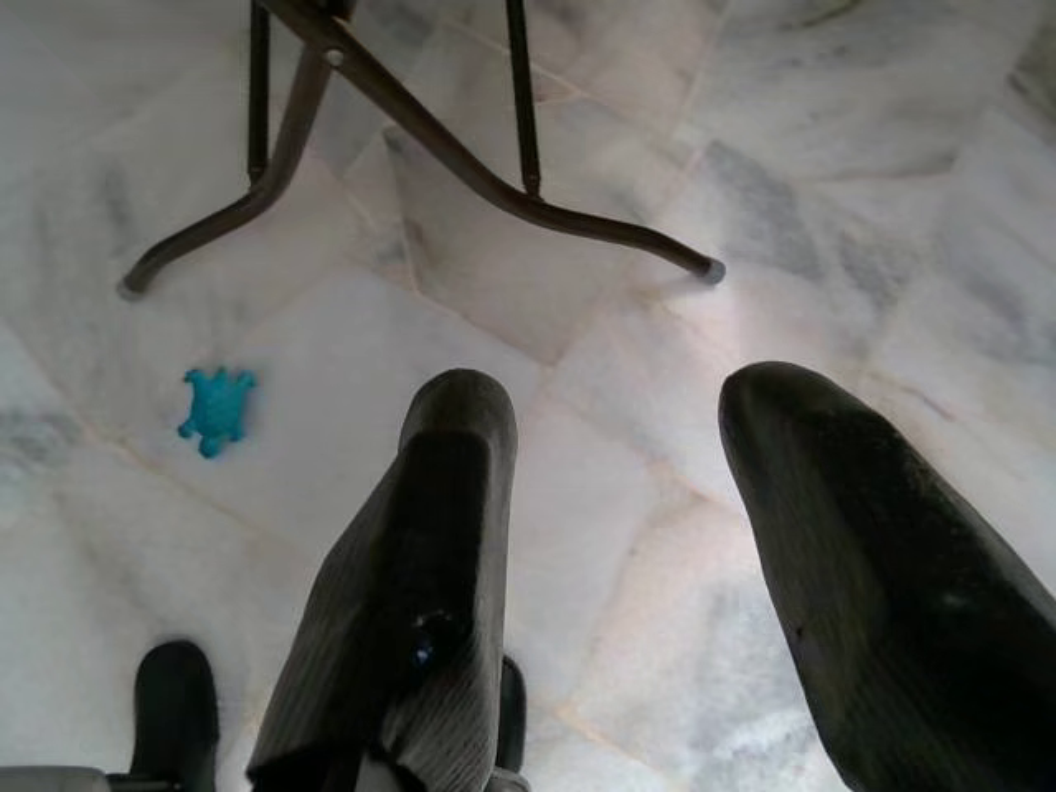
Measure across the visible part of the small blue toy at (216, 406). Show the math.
True size ≈ 9.2 cm
Endpoints: (211, 458), (220, 368)
Apparent size = sqrt((220 - 211)^2 + (458 - 368)^2) = 90 px
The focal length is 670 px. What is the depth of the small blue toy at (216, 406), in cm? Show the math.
Depth = focal length * true size / apparent size = 670 * 9.2 / 90 = 68.5 cm
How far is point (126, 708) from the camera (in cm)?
61.9
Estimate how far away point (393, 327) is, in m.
0.706
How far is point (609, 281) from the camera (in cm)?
72.7
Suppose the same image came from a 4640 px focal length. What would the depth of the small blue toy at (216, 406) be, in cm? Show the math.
Depth = focal length * true size / apparent size = 4640 * 9.2 / 90 = 474.3 cm
